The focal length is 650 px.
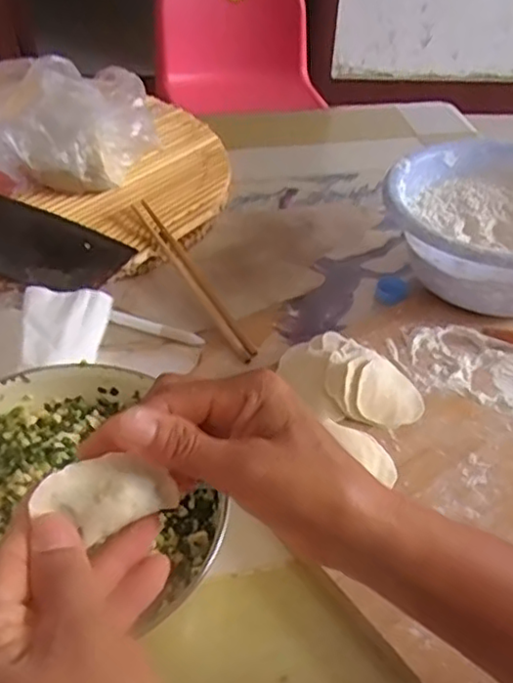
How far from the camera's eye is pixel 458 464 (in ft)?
1.559

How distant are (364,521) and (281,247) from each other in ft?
1.639

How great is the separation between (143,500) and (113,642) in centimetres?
6.5

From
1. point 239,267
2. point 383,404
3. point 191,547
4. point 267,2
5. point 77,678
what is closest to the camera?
point 77,678

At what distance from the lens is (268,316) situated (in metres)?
0.629

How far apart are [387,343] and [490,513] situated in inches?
7.27

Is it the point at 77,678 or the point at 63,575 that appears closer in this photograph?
the point at 77,678

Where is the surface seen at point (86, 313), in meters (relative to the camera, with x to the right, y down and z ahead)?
(-0.143, -0.023, 0.570)

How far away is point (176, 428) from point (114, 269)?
0.426m

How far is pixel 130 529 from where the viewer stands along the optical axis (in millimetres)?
259

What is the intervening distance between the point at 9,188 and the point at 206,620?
20.21 inches

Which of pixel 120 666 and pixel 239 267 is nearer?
pixel 120 666

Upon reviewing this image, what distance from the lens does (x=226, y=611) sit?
15.24 inches

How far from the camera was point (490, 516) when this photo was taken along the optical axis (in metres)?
0.441

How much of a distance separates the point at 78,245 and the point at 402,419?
1.184ft

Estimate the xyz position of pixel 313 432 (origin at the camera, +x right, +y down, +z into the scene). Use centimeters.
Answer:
(2.4, 3.8, 26.7)

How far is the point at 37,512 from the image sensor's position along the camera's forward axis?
24.2cm

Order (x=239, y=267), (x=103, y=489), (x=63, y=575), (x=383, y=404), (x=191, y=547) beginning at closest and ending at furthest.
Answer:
(x=63, y=575)
(x=103, y=489)
(x=191, y=547)
(x=383, y=404)
(x=239, y=267)

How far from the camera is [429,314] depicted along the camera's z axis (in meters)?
0.609

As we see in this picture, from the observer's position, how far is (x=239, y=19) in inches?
55.51

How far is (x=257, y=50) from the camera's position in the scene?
1.428 metres

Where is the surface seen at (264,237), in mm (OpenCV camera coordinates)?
(10, -113, 739)

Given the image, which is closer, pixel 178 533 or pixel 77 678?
pixel 77 678
